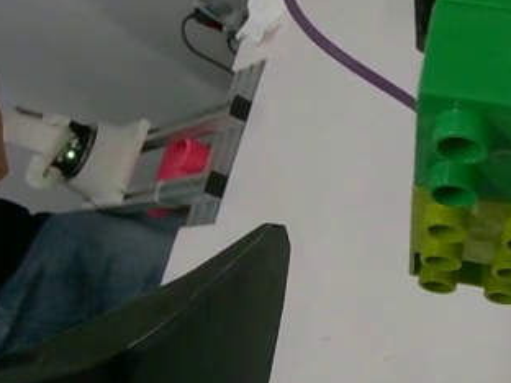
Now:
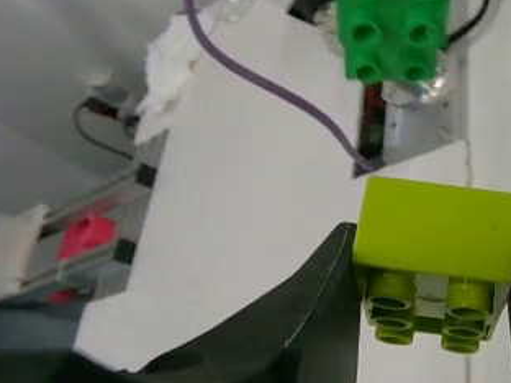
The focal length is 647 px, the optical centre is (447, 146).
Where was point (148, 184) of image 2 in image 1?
[241, 117]
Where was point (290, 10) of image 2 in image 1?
out of view
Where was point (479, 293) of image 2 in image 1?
moved
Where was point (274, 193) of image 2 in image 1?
[363, 153]
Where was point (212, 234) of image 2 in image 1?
[298, 184]
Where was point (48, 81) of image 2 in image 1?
out of view
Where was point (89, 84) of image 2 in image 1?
out of view
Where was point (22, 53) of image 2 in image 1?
out of view
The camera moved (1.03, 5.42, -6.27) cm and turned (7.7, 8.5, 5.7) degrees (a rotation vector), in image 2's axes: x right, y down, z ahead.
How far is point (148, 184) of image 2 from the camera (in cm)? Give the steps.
Same point in image 1: (241, 117)
Lens distortion: small
Without the rotation = (241, 117) rotated by (-7.7, -8.5, -5.7) degrees = (130, 232)
Shift in y = 232 - 184 = 48 px
Pixels from centre = 232 - 146 = 86 px
Depth = (focal length * move down - pixels from centre * move ahead) / shift = (647 * 5.42 - 86 * (-6.27)) / 48 = (3506.74 - (-539.22)) / 48 = 4045.96 / 48 = 84.3 cm
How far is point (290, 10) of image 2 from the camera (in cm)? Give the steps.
Same point in image 1: out of view, so can't triangulate
Estimated depth: about 51.0 cm
